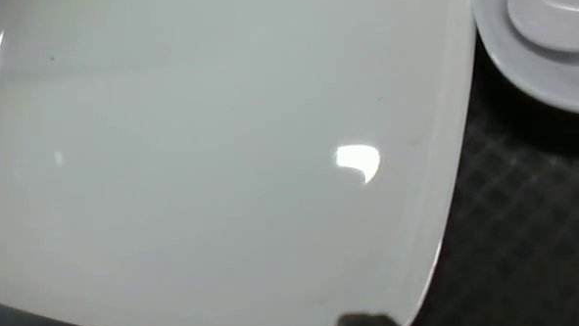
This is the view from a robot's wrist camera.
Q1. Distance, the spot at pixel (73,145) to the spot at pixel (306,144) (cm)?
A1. 11.1 centimetres

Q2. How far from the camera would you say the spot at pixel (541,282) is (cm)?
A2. 37.2 centimetres

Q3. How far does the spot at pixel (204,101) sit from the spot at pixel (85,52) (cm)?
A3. 6.7 centimetres

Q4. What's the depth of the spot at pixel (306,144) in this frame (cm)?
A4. 39.6 centimetres

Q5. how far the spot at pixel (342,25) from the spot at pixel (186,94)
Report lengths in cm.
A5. 7.7 centimetres

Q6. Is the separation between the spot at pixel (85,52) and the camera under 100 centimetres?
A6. yes

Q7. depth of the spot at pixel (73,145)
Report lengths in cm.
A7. 41.4 centimetres

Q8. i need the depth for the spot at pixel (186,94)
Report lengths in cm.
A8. 41.1 centimetres

